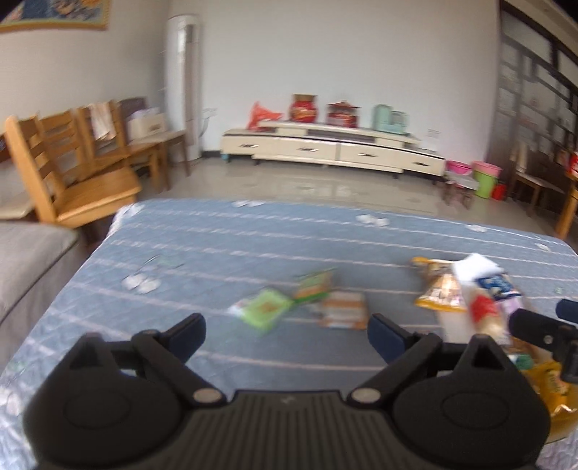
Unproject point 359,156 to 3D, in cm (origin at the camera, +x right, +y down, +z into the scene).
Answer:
(67.4, -92.2, 238.7)

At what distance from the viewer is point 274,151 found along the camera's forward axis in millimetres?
2506

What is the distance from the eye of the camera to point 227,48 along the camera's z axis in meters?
2.160

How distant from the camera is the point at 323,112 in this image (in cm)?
243.0

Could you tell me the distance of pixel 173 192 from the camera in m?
1.974

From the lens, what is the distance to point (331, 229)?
521 mm

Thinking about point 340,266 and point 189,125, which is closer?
point 340,266

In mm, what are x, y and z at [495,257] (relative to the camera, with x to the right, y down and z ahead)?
(452, 8, 466)

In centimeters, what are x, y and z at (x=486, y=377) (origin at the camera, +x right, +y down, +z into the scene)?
(5.8, 3.6, 5.7)

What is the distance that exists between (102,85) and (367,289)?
2.476 metres

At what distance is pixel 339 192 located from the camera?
2.071m

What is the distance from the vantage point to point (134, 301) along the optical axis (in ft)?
1.094

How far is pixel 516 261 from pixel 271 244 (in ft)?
1.802

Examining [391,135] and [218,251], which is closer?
[218,251]

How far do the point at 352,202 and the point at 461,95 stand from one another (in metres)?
1.832

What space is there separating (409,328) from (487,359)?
0.267 metres

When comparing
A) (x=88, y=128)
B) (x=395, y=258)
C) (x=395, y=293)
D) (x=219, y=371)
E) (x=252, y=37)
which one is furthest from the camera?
(x=252, y=37)

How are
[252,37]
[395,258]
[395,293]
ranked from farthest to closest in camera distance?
[252,37]
[395,258]
[395,293]

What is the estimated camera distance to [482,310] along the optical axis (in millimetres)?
300

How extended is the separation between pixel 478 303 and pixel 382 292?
0.490 ft

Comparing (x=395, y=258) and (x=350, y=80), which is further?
(x=350, y=80)

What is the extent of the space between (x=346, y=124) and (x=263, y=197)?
1.180 metres

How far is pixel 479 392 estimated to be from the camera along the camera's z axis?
53 mm
